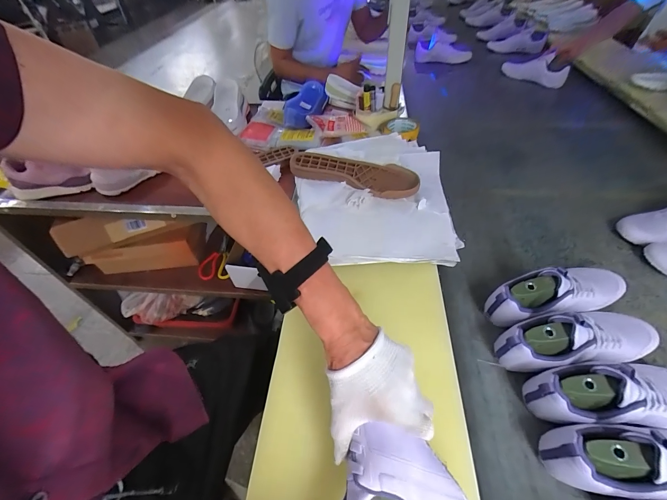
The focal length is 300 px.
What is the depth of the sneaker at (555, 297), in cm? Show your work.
Edge pixels: (484, 305), (624, 279)
Physical size parallel to the image plane ≈ 25.3 cm
Size in the image = √((624 − 484)² + (305 − 279)²) = 142 px
Distance = focal length × physical size / size in the image = 300 × 25.3 / 142 = 53.5 cm
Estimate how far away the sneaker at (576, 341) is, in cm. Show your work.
Edge pixels: (493, 348), (656, 330)
Physical size parallel to the image plane ≈ 26.1 cm
Size in the image = √((656 − 493)² + (348 − 330)²) = 164 px
Distance = focal length × physical size / size in the image = 300 × 26.1 / 164 = 47.7 cm
